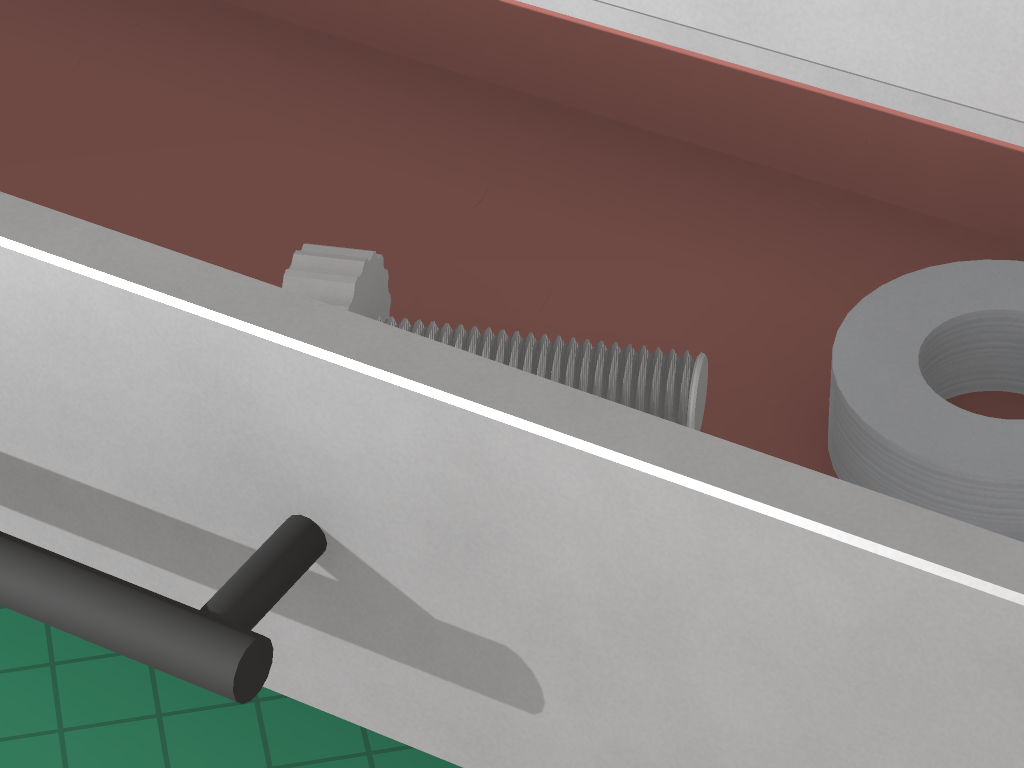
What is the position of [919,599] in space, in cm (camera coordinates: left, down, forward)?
(-5.7, 3.0, 44.3)

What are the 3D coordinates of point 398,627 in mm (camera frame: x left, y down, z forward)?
(18, 39, 506)

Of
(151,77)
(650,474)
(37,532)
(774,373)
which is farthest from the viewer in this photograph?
(151,77)

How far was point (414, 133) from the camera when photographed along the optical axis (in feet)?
2.17

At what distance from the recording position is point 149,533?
52.6cm

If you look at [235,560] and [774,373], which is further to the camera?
[774,373]

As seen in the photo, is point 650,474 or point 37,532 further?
point 37,532

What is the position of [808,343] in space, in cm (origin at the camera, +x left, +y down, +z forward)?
(-5.6, -0.8, 60.3)

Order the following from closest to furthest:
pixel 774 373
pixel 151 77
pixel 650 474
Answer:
pixel 650 474 < pixel 774 373 < pixel 151 77

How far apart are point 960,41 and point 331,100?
0.21 m

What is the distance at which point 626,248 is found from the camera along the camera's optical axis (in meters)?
0.63

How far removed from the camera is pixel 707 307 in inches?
24.11

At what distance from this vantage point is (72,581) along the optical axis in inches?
19.28

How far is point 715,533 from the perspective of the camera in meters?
0.46

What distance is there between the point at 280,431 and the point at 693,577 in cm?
7.2

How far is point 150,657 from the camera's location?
48.3 cm

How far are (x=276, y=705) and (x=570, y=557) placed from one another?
21.8 centimetres

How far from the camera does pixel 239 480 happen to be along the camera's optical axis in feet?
1.66

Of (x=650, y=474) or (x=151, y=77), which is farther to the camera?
(x=151, y=77)

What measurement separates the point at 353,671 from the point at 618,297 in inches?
4.92

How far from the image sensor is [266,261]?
24.69 inches
